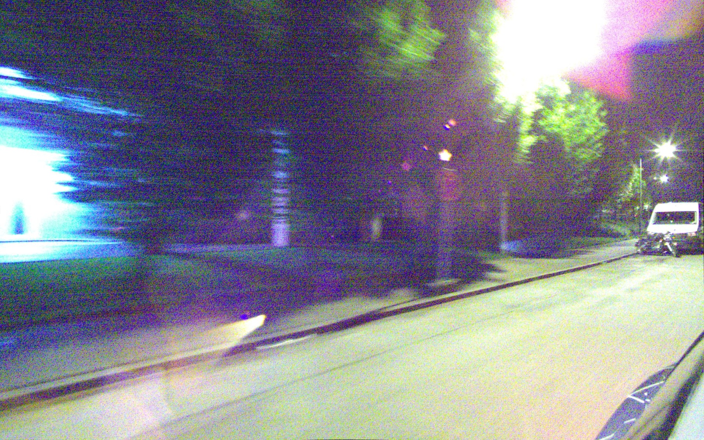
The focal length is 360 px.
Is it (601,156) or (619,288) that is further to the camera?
(601,156)

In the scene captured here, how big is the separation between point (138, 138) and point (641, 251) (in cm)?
2142

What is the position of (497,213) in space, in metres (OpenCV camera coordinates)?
(6.87, -0.08, 16.63)

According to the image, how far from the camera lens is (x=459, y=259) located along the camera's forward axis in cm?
1242

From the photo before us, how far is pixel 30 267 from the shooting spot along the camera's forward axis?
7.92m

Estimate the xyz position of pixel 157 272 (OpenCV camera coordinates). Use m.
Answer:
(-4.06, 1.18, 7.79)

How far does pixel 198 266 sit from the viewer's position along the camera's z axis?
350 inches

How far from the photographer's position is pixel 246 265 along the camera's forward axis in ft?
30.6

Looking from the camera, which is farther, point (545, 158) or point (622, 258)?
point (622, 258)

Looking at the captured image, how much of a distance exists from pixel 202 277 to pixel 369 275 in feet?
12.9

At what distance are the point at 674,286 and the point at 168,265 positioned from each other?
1190 centimetres

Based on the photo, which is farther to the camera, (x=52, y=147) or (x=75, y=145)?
(x=75, y=145)

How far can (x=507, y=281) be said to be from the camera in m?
8.76

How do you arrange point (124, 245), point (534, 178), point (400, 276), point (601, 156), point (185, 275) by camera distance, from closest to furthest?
point (124, 245) < point (185, 275) < point (400, 276) < point (534, 178) < point (601, 156)

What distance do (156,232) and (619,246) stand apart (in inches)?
881

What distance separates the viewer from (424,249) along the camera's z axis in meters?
13.6

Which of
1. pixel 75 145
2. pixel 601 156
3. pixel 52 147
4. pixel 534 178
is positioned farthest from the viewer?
pixel 601 156

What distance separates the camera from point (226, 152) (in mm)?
6232

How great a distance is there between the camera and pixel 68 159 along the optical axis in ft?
17.3

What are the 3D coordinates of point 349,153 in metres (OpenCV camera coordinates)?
(0.05, -1.31, 7.87)

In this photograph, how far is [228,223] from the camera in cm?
1778

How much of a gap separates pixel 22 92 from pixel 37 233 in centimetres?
1630

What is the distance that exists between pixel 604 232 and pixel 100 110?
31875 millimetres
